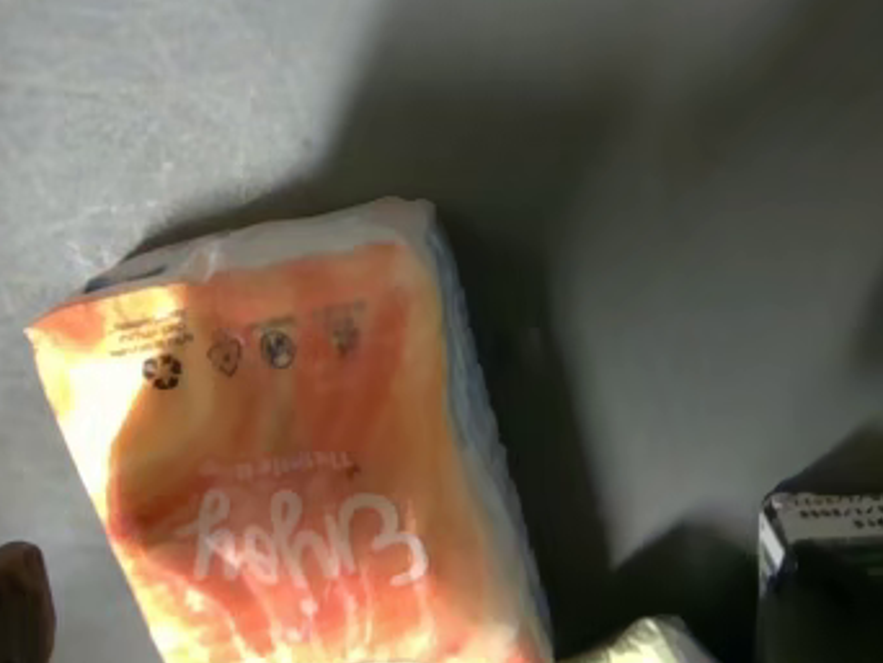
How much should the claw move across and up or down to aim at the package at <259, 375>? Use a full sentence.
Centering the claw on the package at <259, 375> means moving it 1.6 cm to the left and 2.0 cm up.
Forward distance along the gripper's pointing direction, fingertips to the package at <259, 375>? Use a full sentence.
The axial distance from the jaws to the package at <259, 375> is 1.4 cm.
